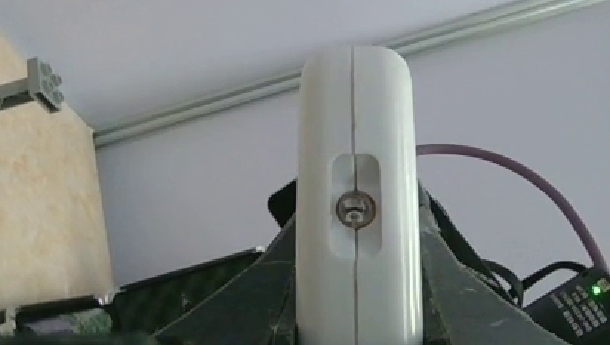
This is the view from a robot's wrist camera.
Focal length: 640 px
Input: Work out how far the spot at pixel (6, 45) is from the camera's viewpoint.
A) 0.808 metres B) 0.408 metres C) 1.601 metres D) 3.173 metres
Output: A
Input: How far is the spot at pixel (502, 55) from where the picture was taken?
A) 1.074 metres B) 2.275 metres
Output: A
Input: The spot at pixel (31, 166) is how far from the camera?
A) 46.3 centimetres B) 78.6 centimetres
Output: B
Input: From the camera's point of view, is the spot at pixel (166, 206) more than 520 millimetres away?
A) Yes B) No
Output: A
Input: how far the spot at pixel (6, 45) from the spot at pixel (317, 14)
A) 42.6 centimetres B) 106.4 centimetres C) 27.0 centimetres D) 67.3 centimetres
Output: A
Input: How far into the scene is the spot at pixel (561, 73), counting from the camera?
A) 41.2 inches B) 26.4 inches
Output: A
